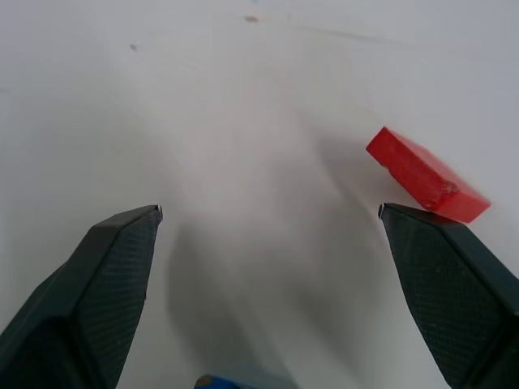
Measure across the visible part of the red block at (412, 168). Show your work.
Physical span ≈ 3.9 cm
Opposite edges: (374, 136), (474, 219)
Span in the image = √((474 - 374)² + (219 - 136)²) = 130 px
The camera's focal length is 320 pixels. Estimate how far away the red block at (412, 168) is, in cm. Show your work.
Distance = focal length × physical span / span in the image = 320 × 3.9 / 130 = 9.6 cm
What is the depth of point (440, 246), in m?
0.071
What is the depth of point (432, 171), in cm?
8.7
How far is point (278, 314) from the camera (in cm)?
9.8
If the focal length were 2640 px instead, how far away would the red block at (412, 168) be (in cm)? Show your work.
Distance = focal length × physical span / span in the image = 2640 × 3.9 / 130 = 79.2 cm
